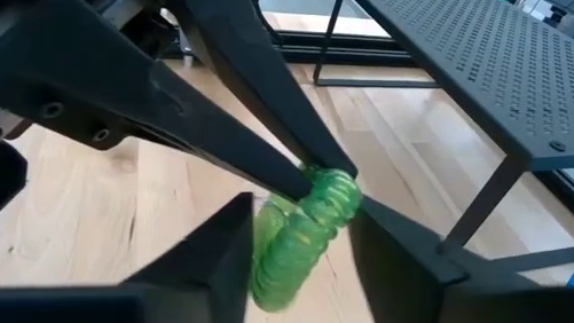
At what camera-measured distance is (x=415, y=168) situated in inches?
17.59

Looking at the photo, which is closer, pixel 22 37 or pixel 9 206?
pixel 22 37

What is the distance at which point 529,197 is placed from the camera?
449 millimetres

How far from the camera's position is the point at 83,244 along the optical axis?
29.5 centimetres

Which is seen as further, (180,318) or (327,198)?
(327,198)

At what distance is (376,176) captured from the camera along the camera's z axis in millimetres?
423

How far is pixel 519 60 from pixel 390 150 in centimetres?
16.7

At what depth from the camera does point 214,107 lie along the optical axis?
0.282 feet

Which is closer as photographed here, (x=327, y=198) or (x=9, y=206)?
(x=327, y=198)

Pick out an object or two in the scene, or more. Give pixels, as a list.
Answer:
- green coiled band [300,233]

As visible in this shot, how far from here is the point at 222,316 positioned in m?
0.065

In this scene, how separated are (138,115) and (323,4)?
2995mm

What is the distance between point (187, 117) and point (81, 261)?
0.258 m

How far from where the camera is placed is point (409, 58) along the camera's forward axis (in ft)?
2.065

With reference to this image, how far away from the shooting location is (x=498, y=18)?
16.80 inches

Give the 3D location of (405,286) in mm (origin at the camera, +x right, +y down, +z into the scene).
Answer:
(23, 25, 75)

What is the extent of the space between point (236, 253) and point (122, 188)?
30.5cm

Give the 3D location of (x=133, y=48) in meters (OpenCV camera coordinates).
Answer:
(-0.035, -0.026, 0.082)
